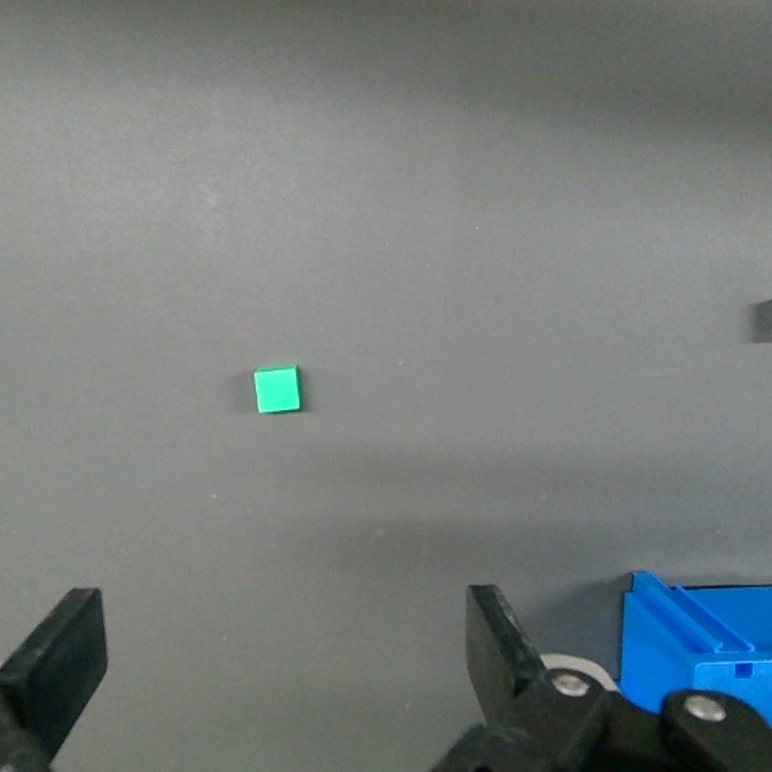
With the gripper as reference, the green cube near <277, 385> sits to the left.
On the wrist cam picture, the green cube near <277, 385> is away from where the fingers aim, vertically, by 3.5cm up.
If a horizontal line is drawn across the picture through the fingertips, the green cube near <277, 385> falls above it.
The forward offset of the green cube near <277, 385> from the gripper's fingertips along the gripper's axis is 39.3cm.
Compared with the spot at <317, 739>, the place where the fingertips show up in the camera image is higher.
